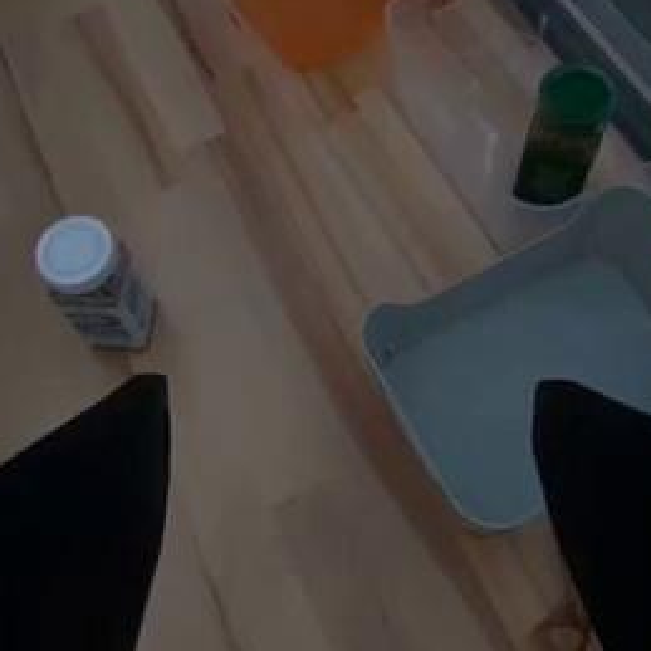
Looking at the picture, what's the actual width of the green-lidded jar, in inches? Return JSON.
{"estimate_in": 1.6}
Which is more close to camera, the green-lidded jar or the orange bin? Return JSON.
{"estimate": "green-lidded jar"}
